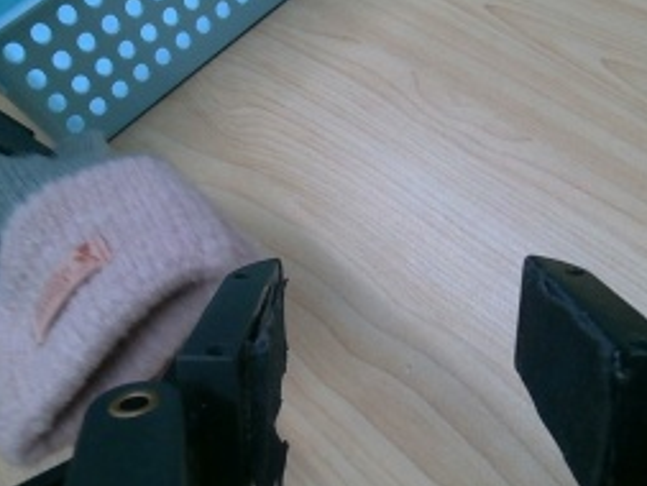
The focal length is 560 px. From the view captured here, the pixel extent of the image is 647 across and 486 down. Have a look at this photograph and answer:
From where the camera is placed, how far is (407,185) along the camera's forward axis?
0.834 feet

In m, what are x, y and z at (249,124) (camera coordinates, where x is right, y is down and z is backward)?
(-0.039, -0.064, -0.303)

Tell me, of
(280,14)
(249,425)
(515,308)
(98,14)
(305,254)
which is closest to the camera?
(249,425)

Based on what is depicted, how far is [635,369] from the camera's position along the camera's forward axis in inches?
2.61

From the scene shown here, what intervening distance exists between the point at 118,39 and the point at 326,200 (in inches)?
5.46

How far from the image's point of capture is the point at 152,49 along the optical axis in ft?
1.012

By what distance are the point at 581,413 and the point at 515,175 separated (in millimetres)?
182

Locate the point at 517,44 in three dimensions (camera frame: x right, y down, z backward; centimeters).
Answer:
(10.2, -10.3, -28.7)

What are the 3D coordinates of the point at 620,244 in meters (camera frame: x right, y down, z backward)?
(0.118, 0.001, -0.214)

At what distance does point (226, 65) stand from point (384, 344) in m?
0.204

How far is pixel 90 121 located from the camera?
0.307m

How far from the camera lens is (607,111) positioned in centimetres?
24.9

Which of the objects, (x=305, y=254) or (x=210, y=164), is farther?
(x=210, y=164)

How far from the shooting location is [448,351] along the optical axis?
20.8 cm

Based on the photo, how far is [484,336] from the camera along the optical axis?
0.207m

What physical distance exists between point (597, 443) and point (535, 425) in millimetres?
125

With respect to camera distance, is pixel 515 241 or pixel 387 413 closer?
pixel 387 413

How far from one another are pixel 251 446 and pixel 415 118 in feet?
0.742

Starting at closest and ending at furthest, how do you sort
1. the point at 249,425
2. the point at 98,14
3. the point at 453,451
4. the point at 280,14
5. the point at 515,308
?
the point at 249,425, the point at 453,451, the point at 515,308, the point at 98,14, the point at 280,14

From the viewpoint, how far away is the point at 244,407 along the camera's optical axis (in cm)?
7.2

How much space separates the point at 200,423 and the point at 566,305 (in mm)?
55

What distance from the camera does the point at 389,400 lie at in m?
0.203

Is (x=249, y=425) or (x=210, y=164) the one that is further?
(x=210, y=164)
